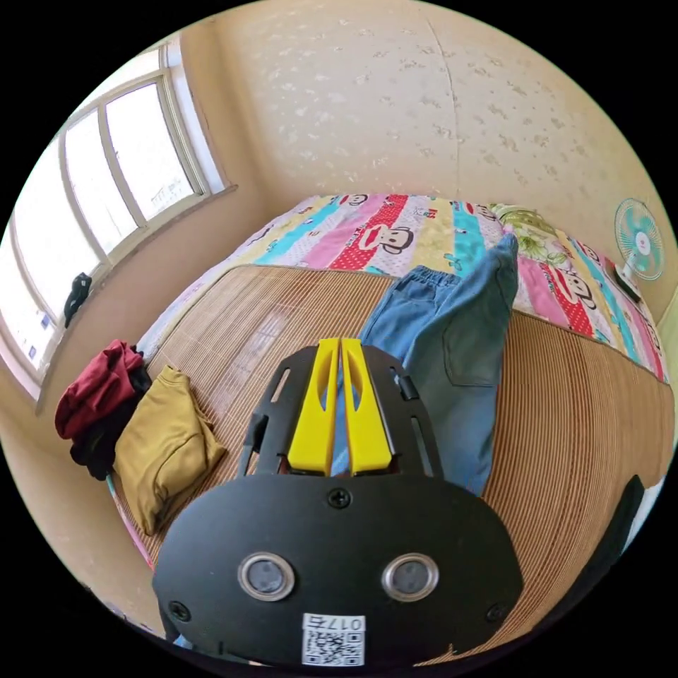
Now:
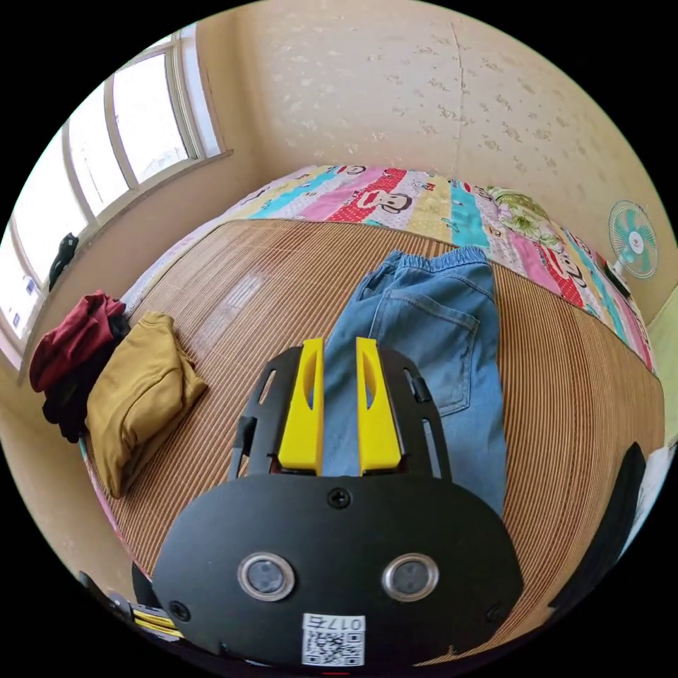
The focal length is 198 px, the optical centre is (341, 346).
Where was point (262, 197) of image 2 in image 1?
[267, 237]
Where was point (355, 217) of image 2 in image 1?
[357, 264]
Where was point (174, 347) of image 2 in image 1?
[193, 409]
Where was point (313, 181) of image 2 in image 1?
[316, 216]
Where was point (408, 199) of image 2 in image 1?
[410, 234]
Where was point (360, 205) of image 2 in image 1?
[362, 246]
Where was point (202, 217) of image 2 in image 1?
[212, 255]
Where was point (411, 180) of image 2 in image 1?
[413, 208]
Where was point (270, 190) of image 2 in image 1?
[274, 228]
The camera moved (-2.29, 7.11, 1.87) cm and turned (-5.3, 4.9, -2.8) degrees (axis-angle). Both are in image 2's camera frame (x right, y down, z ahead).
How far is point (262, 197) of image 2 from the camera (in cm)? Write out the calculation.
Same point in image 1: (267, 237)
Lens distortion: too large to triangulate
Estimated depth ≈ 65.2 cm
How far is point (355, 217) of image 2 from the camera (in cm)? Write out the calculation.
Same point in image 1: (357, 264)
Lens distortion: too large to triangulate
Estimated depth ≈ 44.7 cm
